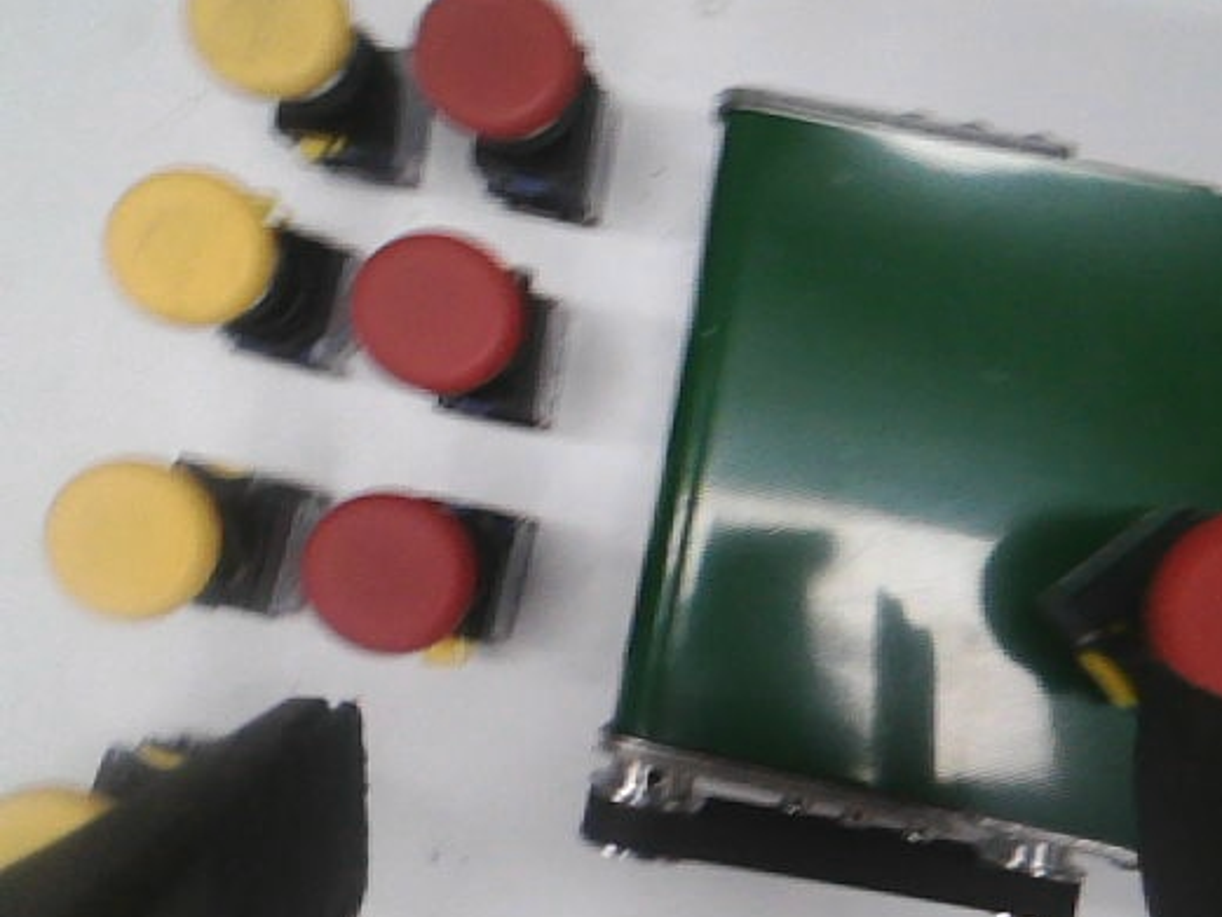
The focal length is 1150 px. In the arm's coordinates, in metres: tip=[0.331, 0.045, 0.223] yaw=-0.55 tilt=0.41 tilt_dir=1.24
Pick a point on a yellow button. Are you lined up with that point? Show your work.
Yellow button: at (132, 524)
Going straight down, the gripper lands at: (791, 685)
Offset right in the image ~ -0.147 m
Offset up in the image ~ 0.031 m
Image right, in the arm's axes = (cos(yaw), sin(yaw)) = (cos(-0.55), sin(-0.55)) = (0.853, -0.523)
Image up, in the arm's axes = (-sin(yaw), cos(yaw)) = (0.523, 0.853)
Move = offset right * image right + offset up * image up = -0.147 * (0.853, -0.523) + 0.031 * (0.523, 0.853) = (-0.109, 0.103) m
Target = tip + move = (0.331, 0.045) + (-0.109, 0.103) = (0.222, 0.148) m
Length of the move = sqrt((-0.109)**2 + 0.103**2) = 0.150 m
Lined up (within 0.02 m)? 0.150 >= 0.02, so no
